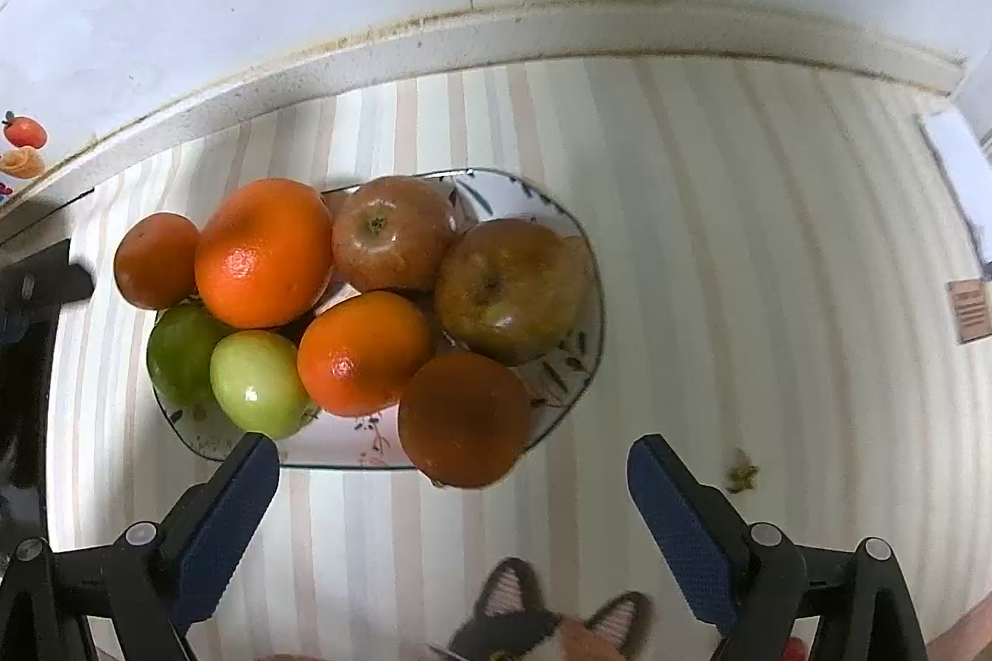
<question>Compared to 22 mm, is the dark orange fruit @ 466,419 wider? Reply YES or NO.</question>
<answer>YES</answer>
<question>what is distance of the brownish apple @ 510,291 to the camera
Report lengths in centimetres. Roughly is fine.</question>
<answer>18</answer>
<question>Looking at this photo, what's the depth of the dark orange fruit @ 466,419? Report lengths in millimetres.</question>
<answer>162</answer>
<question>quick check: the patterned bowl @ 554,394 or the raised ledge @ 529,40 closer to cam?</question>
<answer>patterned bowl</answer>
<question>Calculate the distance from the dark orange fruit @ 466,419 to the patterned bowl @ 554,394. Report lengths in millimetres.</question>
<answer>61</answer>
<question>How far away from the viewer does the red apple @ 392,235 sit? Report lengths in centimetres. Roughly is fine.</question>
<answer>20</answer>
